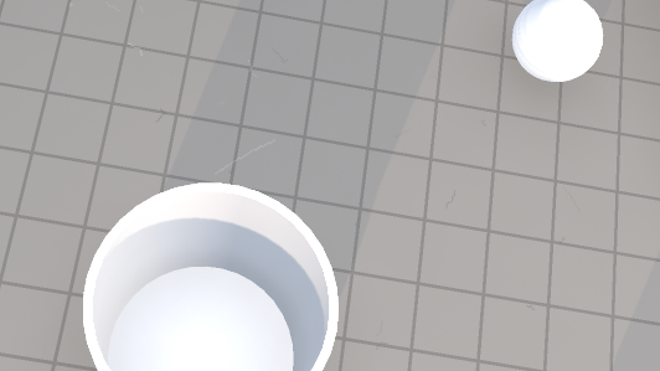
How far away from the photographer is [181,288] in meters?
0.441

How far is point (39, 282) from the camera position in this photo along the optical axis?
0.437 m

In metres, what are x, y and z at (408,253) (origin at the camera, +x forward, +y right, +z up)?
(0.464, 0.034, -0.029)

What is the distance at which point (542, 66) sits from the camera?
1.557 ft

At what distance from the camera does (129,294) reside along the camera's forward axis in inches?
16.81

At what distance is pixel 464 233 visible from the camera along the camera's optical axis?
1.544ft

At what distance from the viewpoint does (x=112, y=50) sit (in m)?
0.474

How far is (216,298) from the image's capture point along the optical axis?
442 millimetres

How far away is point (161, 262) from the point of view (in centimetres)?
42.1

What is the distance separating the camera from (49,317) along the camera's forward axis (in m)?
0.433

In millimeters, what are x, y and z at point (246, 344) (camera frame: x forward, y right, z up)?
(437, -34, -65)

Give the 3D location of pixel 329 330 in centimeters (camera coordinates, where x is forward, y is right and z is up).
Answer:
(34.1, 0.0, -4.6)
